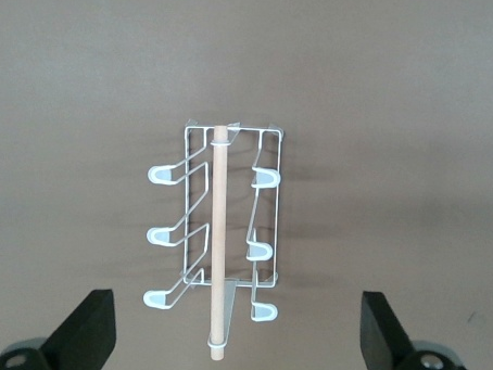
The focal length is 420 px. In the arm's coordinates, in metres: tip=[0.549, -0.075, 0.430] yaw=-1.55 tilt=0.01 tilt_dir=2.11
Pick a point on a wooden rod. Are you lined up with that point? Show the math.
Wooden rod: pixel (220, 136)
Spot straight below the gripper: (261, 172)
Gap right in the image: about -0.035 m
Gap up in the image: about 0.060 m
Image right, in the arm's axes = (cos(yaw), sin(yaw)) = (cos(-1.55), sin(-1.55)) = (0.021, -1.000)
Image up, in the arm's axes = (-sin(yaw), cos(yaw)) = (1.000, 0.021)
Move = gap right * image right + gap up * image up = -0.035 * (0.021, -1.000) + 0.060 * (1.000, 0.021) = (0.059, 0.036) m
Target = tip + move = (0.549, -0.075) + (0.059, 0.036) = (0.608, -0.039) m
Length of the move = sqrt(0.059^2 + 0.036^2) = 0.069 m
Lined up (within 0.02 m)? 0.069 >= 0.02, so no
